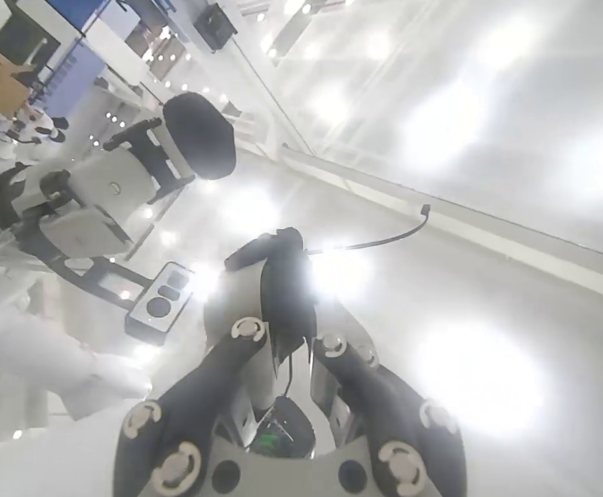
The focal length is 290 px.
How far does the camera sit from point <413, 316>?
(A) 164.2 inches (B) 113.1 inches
(A)
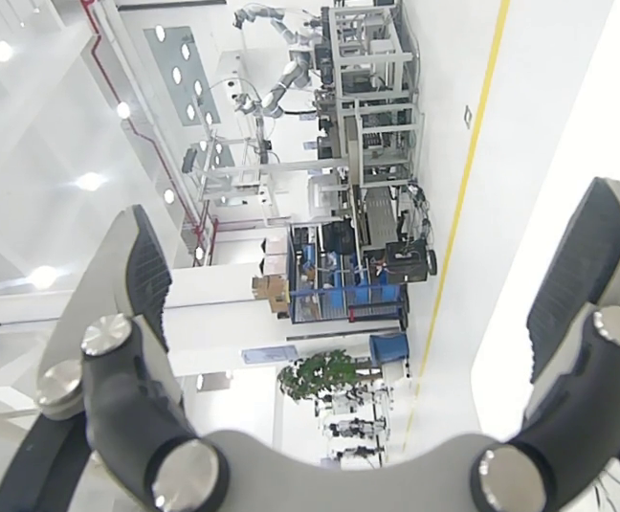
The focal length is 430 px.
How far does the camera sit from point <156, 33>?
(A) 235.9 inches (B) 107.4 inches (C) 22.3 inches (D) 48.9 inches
(A)
